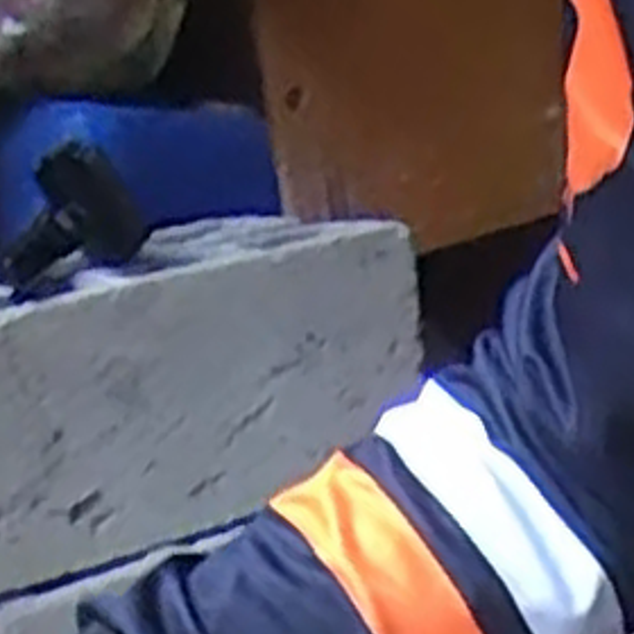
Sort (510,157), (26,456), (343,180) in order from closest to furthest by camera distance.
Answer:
(26,456) → (343,180) → (510,157)

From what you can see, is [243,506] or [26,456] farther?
[243,506]

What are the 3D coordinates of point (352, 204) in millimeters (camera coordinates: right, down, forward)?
(35, -110, 1408)

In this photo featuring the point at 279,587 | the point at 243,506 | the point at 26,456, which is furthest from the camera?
the point at 243,506

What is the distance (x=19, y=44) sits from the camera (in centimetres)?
124.5

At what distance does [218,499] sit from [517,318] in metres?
0.66

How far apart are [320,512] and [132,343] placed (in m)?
0.61

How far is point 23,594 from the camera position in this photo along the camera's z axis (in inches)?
39.03

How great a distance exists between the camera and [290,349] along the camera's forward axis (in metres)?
1.10

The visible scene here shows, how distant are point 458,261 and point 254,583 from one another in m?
1.15

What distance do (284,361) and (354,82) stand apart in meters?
0.41

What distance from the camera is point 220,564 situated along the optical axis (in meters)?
0.43

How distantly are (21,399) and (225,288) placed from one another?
187 millimetres

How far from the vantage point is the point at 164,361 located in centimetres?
103.8

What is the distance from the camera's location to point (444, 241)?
1.52 m

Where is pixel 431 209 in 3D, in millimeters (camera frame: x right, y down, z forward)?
(119, -112, 1489)

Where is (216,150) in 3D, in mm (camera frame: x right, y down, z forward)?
(-100, -165, 1413)

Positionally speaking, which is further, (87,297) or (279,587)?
(87,297)

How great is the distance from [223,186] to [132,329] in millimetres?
426

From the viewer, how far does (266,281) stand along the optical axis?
1.08 meters

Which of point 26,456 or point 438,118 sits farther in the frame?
point 438,118

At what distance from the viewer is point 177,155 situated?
4.495ft

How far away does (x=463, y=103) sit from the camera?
151.5 centimetres
